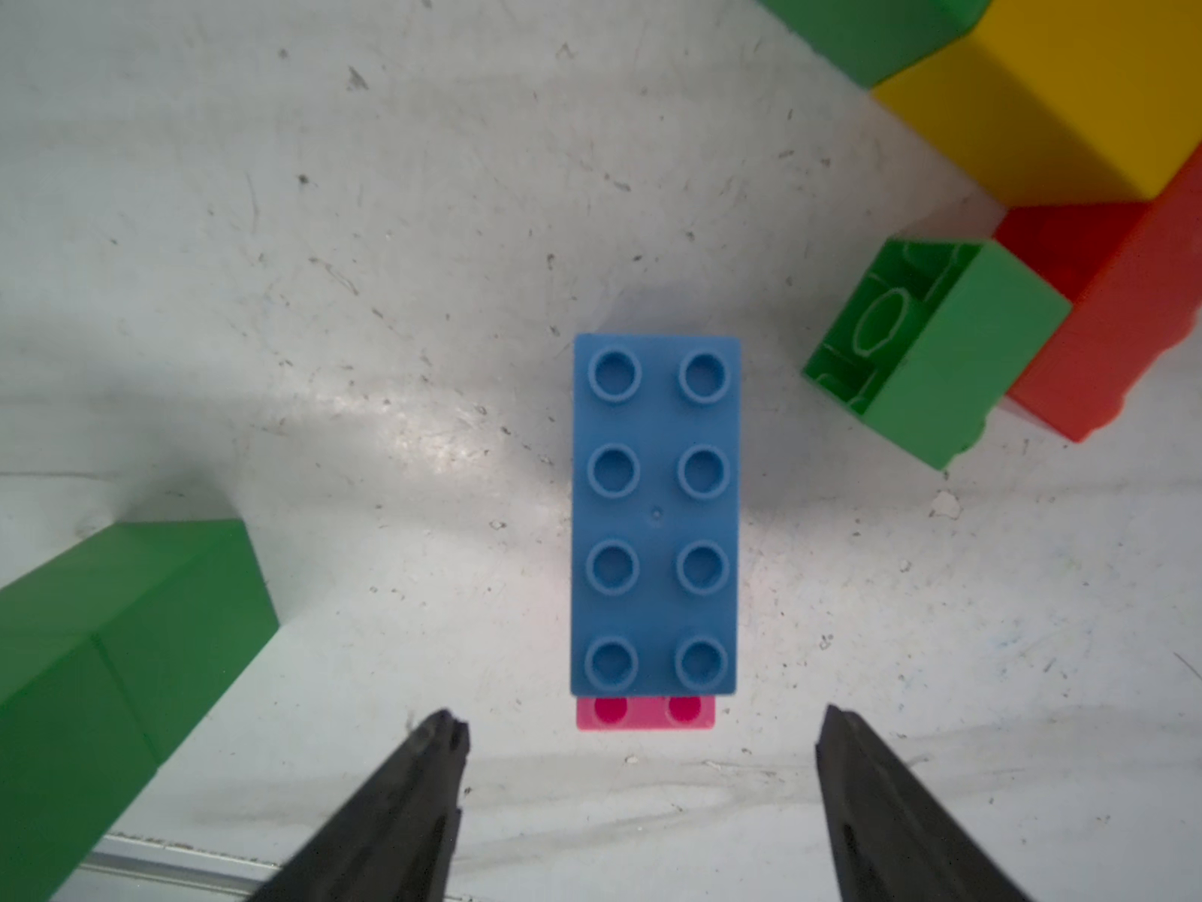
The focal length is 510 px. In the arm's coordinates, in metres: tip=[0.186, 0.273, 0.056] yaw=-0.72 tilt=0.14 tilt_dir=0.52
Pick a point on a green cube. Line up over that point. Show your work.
Green cube: pixel (952, 314)
Going straight down, the gripper lands at: (645, 705)
Offset right in the picture ≈ 0.049 m
Offset up in the picture ≈ 0.073 m
Picture right, in the arm's axes = (cos(yaw), sin(yaw)) = (cos(-0.72), sin(-0.72)) = (0.752, -0.659)
Picture up, in the arm's axes = (-sin(yaw), cos(yaw)) = (0.659, 0.752)
Move = offset right × picture right + offset up × picture up = 0.049 × (0.752, -0.659) + 0.073 × (0.659, 0.752) = (0.085, 0.023) m
Target = tip + move = (0.186, 0.273) + (0.085, 0.023) = (0.271, 0.296) m
Length of the move = √(0.085² + 0.023²) = 0.088 m
Already lined up (within 0.02 m)? 0.088 ≥ 0.02, so no
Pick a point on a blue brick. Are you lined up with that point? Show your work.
Blue brick: pixel (656, 440)
Going straight down, the gripper lands at: (645, 705)
Offset right in the picture ≈ 0.001 m
Offset up in the picture ≈ 0.052 m
Picture right, in the arm's axes = (cos(yaw), sin(yaw)) = (cos(-0.72), sin(-0.72)) = (0.752, -0.659)
Picture up, in the arm's axes = (-sin(yaw), cos(yaw)) = (0.659, 0.752)
Move = offset right × picture right + offset up × picture up = 0.001 × (0.752, -0.659) + 0.052 × (0.659, 0.752) = (0.035, 0.038) m
Target = tip + move = (0.186, 0.273) + (0.035, 0.038) = (0.221, 0.311) m
Length of the move = √(0.035² + 0.038²) = 0.052 m
Lined up (within 0.02 m)? 0.052 ≥ 0.02, so no
